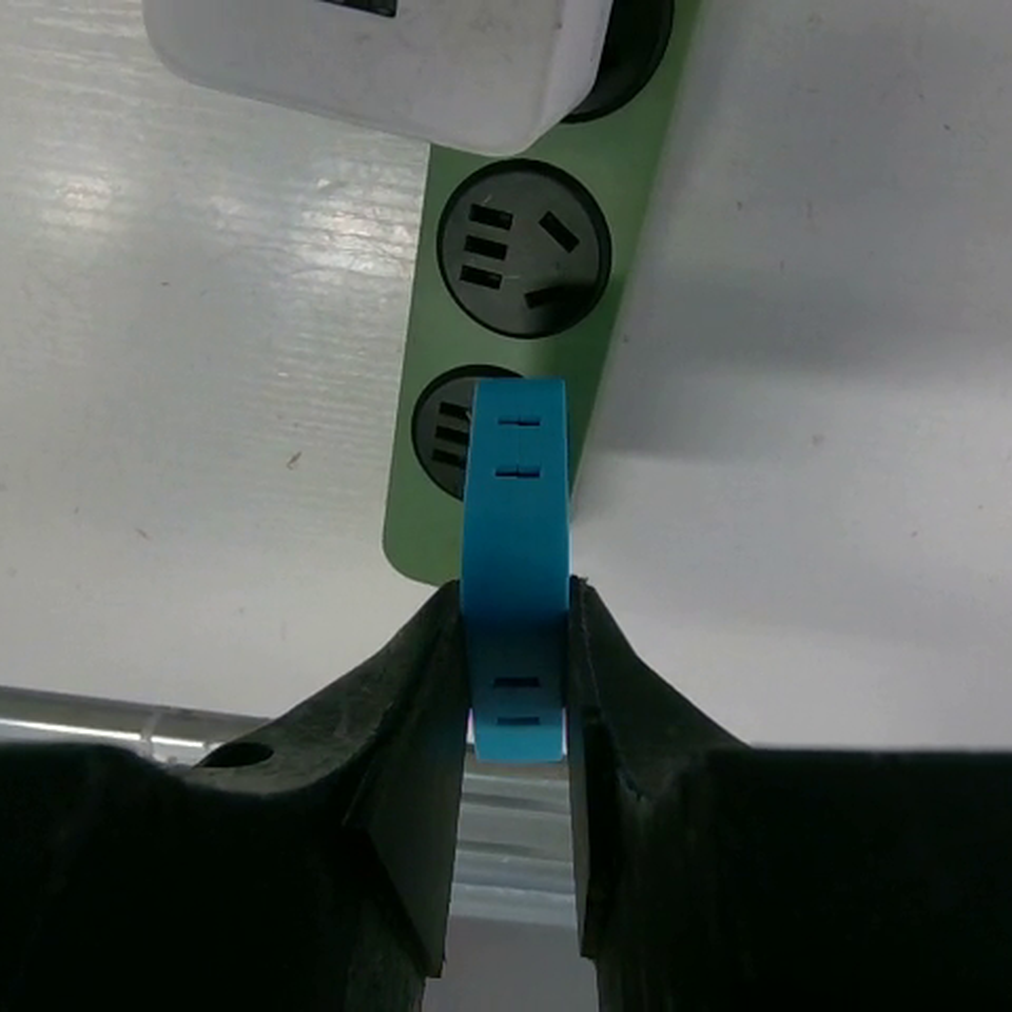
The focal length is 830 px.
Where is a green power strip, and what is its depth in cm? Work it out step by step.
Location: (612, 152)
Endpoints: (418, 253), (620, 306)
Span in pixels = sqrt((620 - 418)^2 + (306 - 253)^2) = 209 px
True span ≈ 4.4 cm
Distance = focal length * true span / span in pixels = 830 * 4.4 / 209 = 17.5 cm
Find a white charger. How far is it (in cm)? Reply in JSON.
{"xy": [473, 74], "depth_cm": 10.4}
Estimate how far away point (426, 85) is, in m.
0.105
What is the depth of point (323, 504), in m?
0.244
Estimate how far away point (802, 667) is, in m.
0.270
